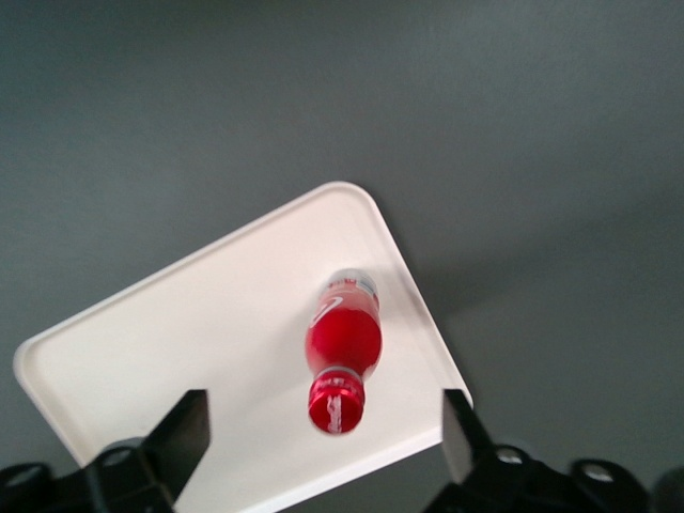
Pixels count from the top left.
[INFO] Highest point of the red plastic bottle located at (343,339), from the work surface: 179 mm
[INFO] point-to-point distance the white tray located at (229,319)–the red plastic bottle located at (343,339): 172 mm
